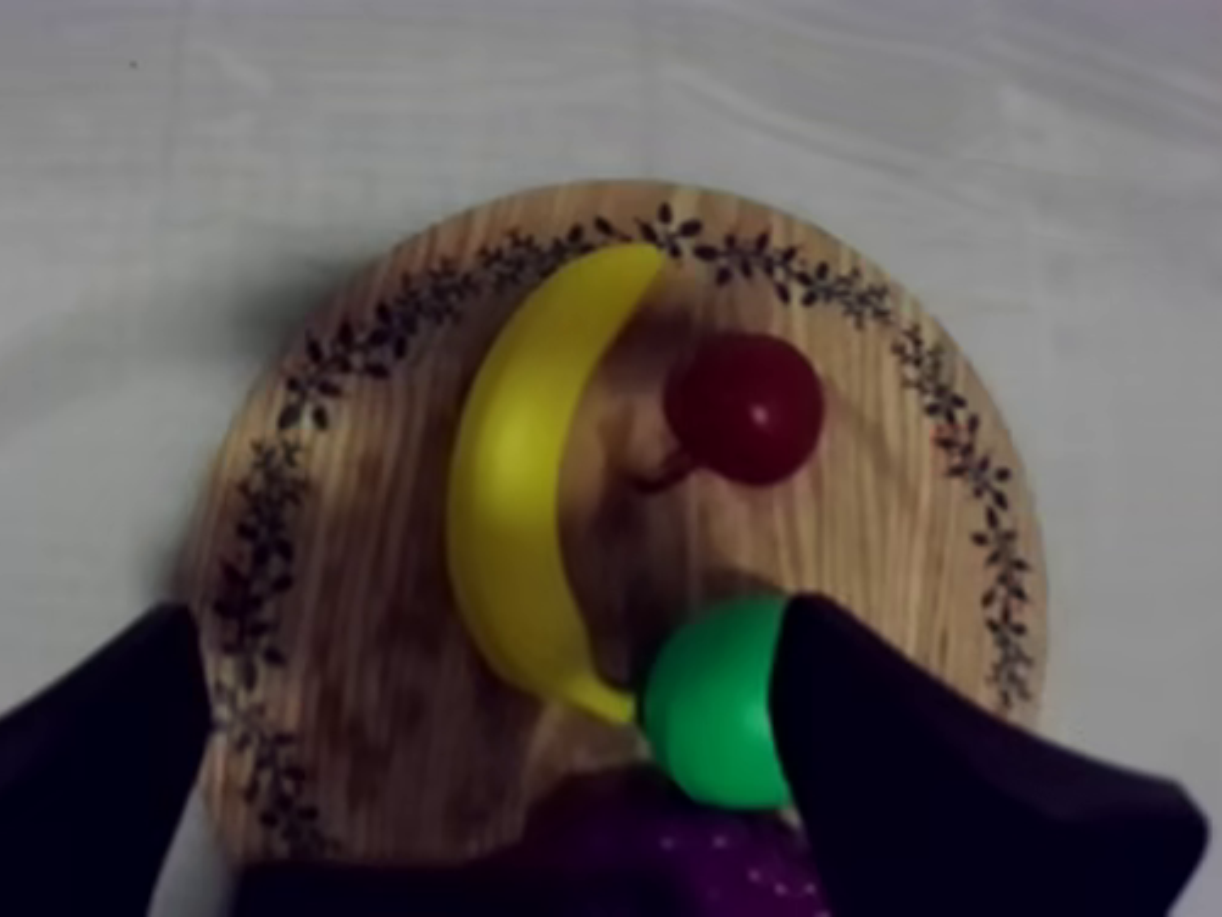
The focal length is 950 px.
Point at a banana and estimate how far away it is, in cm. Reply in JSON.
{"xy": [513, 596], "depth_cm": 26.7}
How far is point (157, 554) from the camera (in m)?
0.274
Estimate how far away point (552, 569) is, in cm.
27.2
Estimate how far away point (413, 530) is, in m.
0.287
